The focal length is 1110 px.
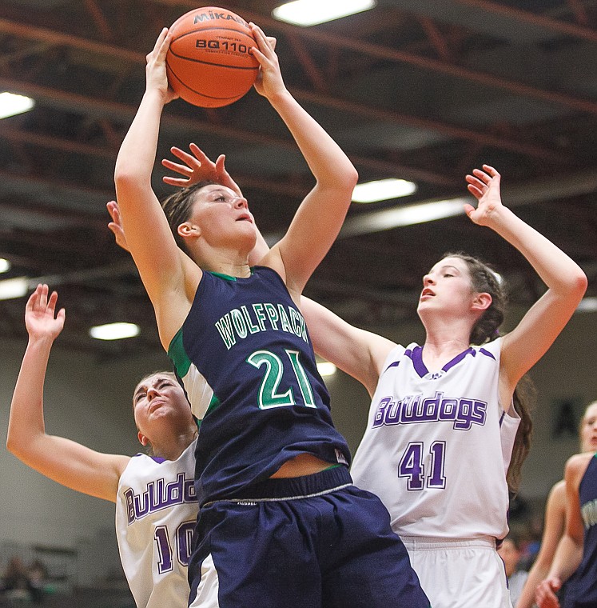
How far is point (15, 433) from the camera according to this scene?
4.04 m

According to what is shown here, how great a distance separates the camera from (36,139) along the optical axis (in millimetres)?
12672

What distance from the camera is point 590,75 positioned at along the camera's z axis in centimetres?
1129

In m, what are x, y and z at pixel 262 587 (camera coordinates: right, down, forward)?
(-0.10, 0.77, 3.00)

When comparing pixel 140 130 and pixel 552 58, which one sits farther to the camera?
pixel 552 58

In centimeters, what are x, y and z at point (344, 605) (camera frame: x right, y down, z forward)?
(13, 84, 307)

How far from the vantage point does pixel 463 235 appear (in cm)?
1661

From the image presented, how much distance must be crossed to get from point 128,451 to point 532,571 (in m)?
17.7

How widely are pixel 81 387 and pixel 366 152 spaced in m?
12.4

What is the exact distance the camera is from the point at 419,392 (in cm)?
378

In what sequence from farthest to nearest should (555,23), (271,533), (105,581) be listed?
(105,581) > (555,23) > (271,533)

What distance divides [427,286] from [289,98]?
0.90m

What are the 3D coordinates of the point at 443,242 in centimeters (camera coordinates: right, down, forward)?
(221, -93, 1692)

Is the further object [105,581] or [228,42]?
[105,581]

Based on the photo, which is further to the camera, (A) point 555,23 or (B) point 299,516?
(A) point 555,23

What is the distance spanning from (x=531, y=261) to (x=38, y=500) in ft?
65.6

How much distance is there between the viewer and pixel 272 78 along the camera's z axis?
144 inches

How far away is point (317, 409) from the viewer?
10.8 feet

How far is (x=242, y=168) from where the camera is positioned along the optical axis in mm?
13547

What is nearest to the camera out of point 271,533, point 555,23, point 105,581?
point 271,533

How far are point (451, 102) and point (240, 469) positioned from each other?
31.2ft

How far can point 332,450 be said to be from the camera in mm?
3258

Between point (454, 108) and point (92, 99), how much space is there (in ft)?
12.8
